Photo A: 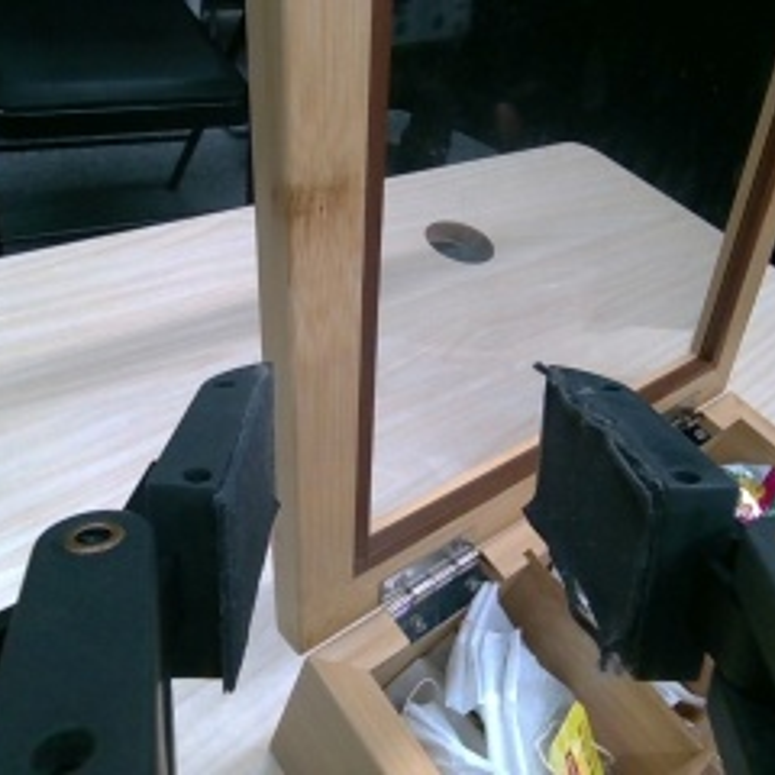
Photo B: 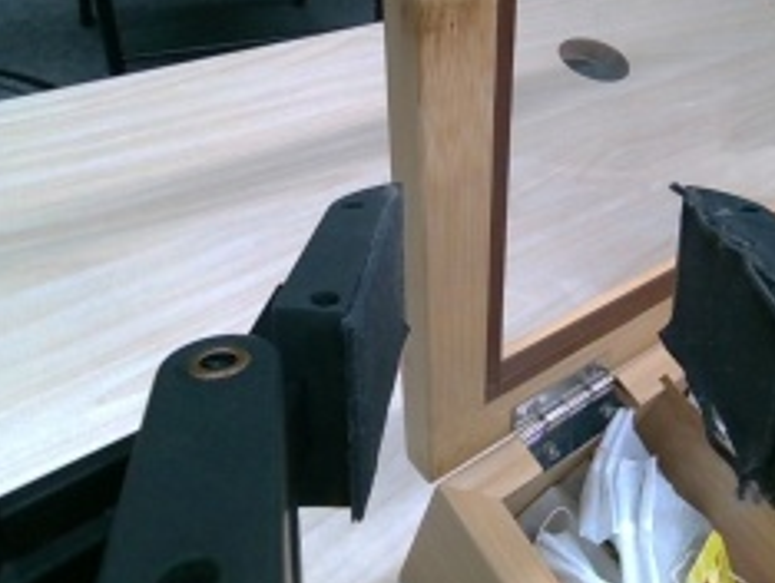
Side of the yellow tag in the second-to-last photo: right.
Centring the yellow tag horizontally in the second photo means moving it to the left.
